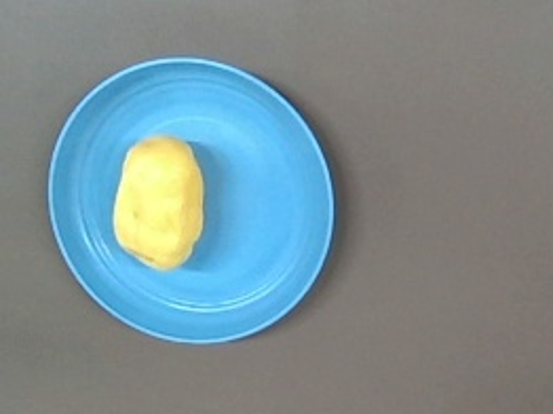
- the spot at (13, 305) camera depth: 25.0 in
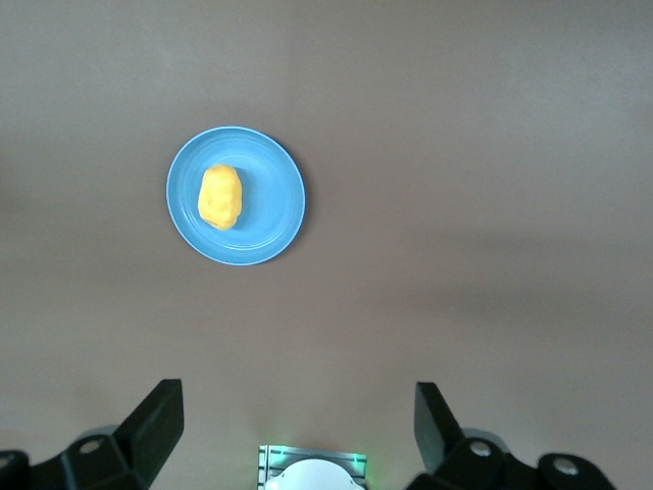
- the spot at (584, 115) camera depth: 20.8 in
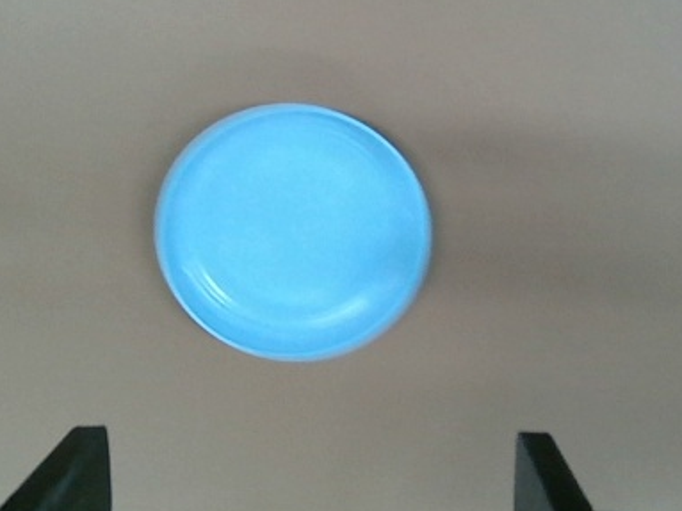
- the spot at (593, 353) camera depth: 22.9 in
